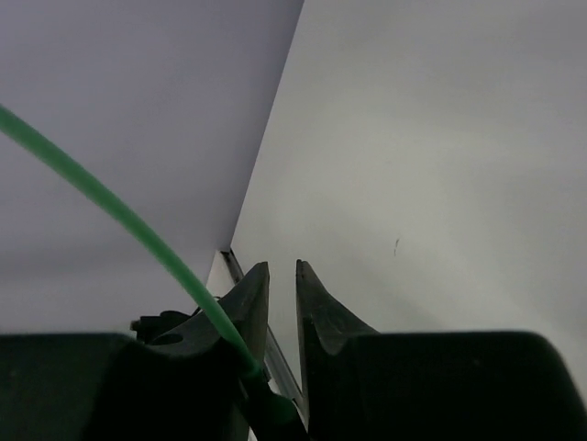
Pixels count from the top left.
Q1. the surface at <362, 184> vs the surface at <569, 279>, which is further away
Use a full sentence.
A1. Of the surface at <362, 184> and the surface at <569, 279>, the one farther from the camera is the surface at <362, 184>.

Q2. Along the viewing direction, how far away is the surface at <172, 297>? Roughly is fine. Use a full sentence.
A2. The image puts the surface at <172, 297> at a depth of 781mm.

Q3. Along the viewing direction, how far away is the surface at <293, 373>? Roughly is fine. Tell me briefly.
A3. Measured from the camera, the surface at <293, 373> is 392mm away.

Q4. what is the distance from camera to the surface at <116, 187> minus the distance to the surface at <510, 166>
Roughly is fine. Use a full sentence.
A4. Relative to the camera, the surface at <116, 187> is deeper than the surface at <510, 166> by 463mm.

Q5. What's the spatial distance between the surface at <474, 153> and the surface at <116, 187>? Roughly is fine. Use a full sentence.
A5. Taking depth into account, the surface at <474, 153> and the surface at <116, 187> are 628mm apart.

